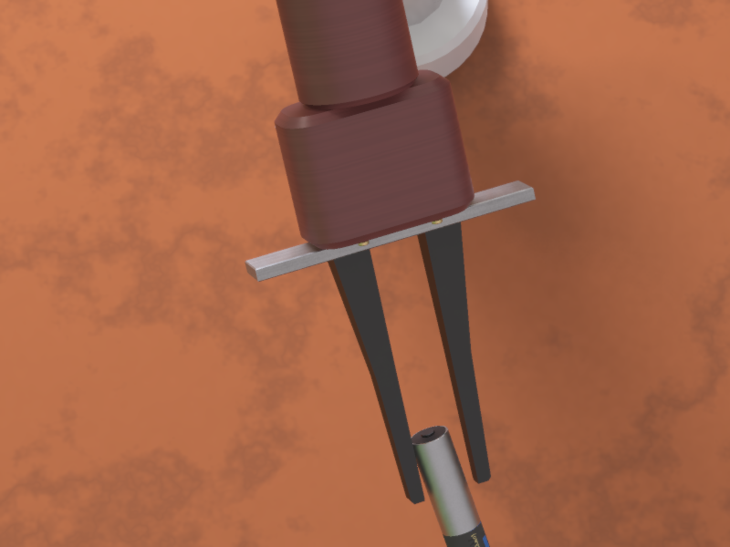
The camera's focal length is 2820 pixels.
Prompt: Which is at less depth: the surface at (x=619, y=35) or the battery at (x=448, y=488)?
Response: The battery at (x=448, y=488)

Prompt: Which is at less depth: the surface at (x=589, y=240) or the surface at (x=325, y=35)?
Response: The surface at (x=325, y=35)

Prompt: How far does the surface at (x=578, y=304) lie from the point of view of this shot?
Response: 5.2 ft

